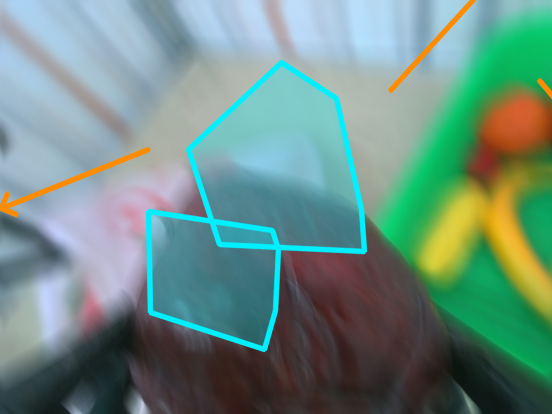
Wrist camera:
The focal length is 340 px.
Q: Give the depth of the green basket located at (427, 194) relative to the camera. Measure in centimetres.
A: 35.7 centimetres
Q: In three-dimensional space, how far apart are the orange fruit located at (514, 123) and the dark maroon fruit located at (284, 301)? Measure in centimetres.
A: 40.2 centimetres
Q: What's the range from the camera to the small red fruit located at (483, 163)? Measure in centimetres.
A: 38.6 centimetres
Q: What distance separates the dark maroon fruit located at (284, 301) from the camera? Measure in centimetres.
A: 6.9 centimetres
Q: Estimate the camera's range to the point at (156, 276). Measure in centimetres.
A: 8.0 centimetres
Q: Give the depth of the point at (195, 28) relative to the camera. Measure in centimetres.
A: 77.1 centimetres
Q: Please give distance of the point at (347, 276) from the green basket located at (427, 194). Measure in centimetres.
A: 32.1 centimetres
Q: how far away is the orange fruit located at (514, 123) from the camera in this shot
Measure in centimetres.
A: 36.0 centimetres
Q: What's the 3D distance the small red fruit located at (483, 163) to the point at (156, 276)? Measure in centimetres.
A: 41.2 centimetres
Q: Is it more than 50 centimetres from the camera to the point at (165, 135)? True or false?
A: true
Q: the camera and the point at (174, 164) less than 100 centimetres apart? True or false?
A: true
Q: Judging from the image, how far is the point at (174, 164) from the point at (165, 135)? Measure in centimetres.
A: 8.8 centimetres
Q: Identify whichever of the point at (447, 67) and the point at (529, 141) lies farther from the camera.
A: the point at (447, 67)
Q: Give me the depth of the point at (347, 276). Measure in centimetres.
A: 7.2 centimetres
